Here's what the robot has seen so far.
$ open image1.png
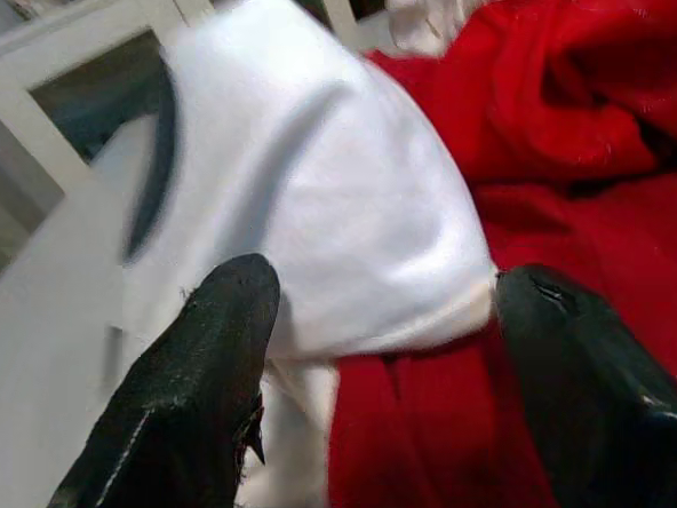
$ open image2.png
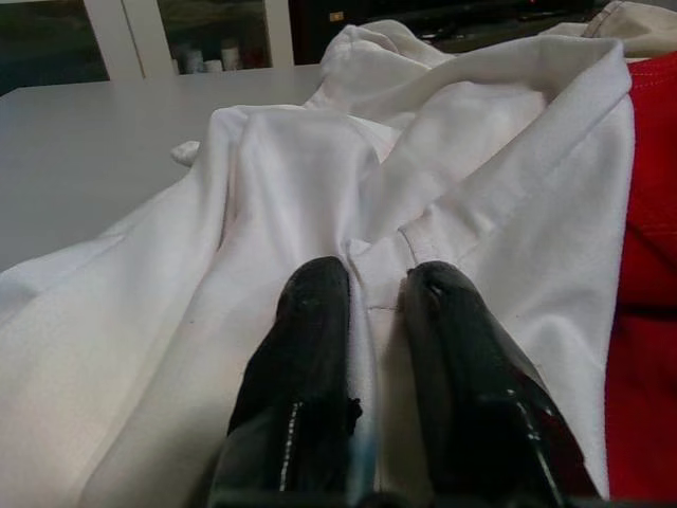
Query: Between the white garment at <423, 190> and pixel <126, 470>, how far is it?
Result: About 10.3 cm apart.
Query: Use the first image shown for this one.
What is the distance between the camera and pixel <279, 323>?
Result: Approximately 12.4 cm.
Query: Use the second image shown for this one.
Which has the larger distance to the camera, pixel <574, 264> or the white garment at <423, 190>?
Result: The white garment at <423, 190>.
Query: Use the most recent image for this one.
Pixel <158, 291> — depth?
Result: I'd estimate 11.1 cm.
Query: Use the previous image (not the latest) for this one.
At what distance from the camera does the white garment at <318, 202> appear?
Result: Roughly 11.4 cm from the viewpoint.
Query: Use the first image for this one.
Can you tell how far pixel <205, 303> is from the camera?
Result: Around 8.2 cm.
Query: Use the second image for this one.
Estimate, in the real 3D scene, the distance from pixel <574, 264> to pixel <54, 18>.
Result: That's roughly 106.3 cm.
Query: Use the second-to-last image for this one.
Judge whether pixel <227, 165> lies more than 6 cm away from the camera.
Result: Yes
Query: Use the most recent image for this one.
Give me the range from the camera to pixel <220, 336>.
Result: About 9.6 cm.
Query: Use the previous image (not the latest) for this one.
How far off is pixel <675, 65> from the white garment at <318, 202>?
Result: It's about 12.3 cm.
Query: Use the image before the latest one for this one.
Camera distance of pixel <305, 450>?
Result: I'd say 14.0 cm.
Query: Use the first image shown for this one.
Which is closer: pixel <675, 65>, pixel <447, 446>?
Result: Looks like pixel <447, 446>.
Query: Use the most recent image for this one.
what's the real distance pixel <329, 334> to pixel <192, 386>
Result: My estimate is 3.5 cm.
